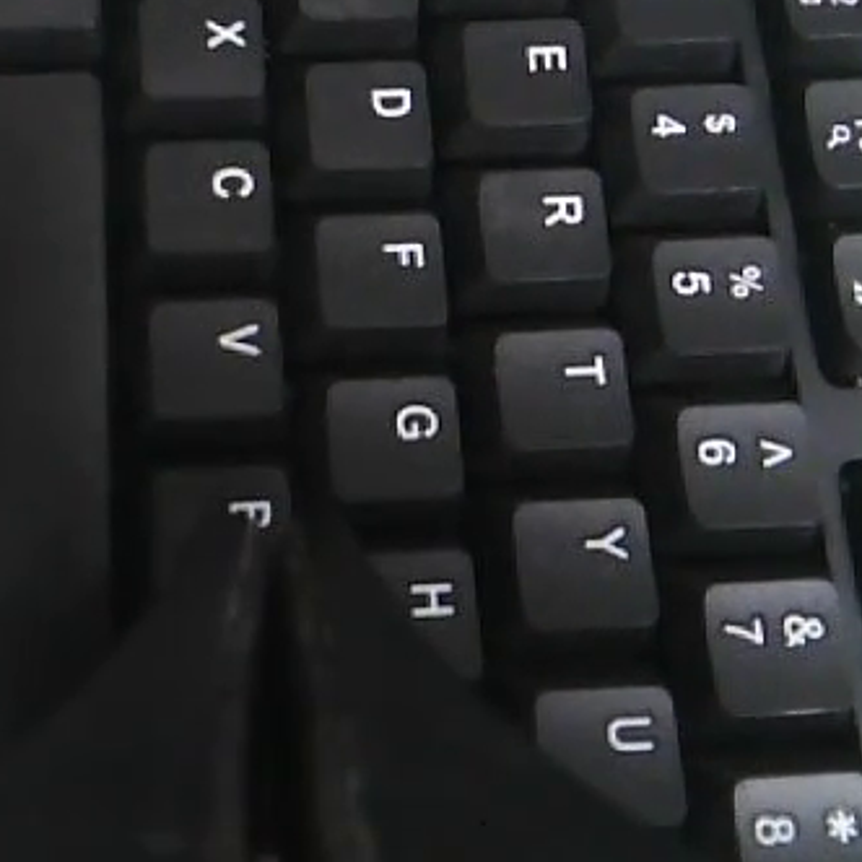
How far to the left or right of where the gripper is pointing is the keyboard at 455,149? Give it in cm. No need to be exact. right 2
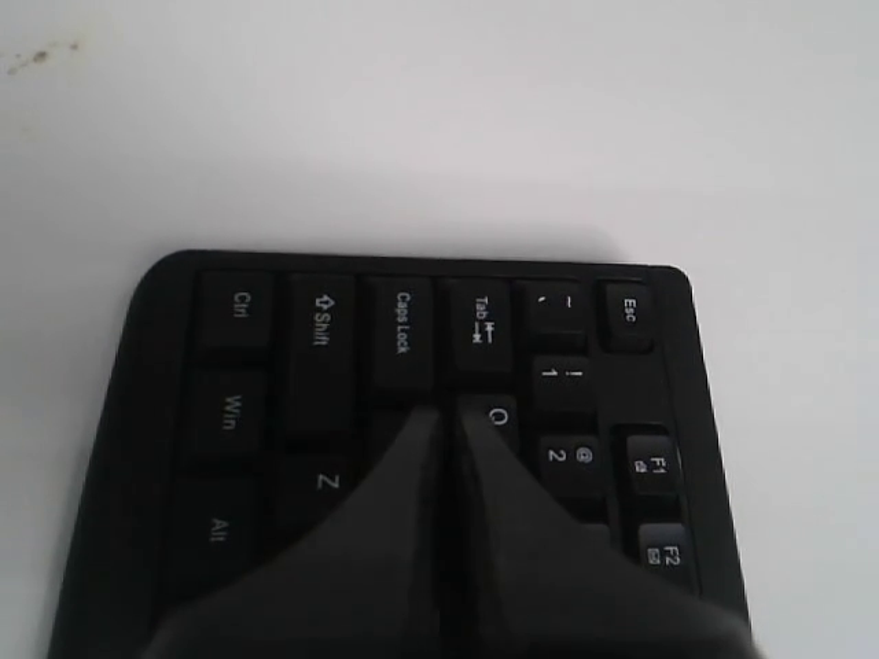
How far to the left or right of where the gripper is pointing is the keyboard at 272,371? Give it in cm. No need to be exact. left 4
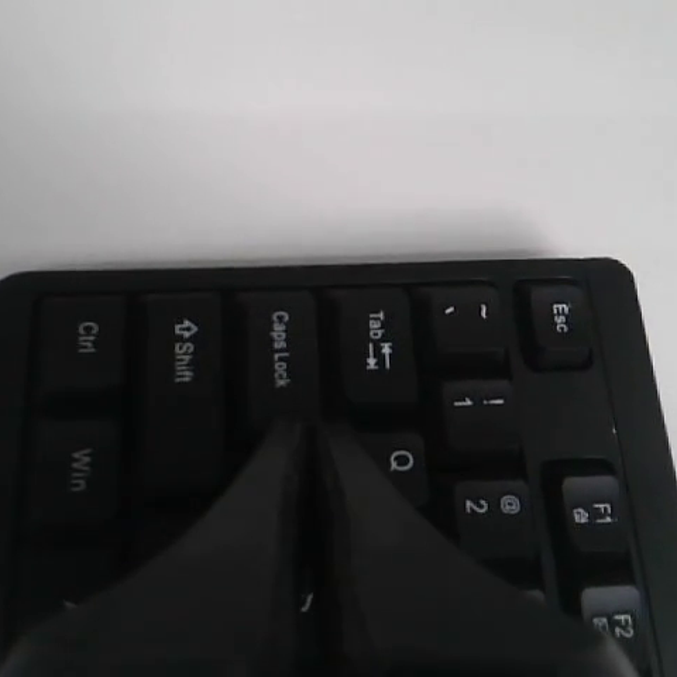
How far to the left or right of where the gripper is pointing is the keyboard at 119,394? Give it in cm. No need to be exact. left 4
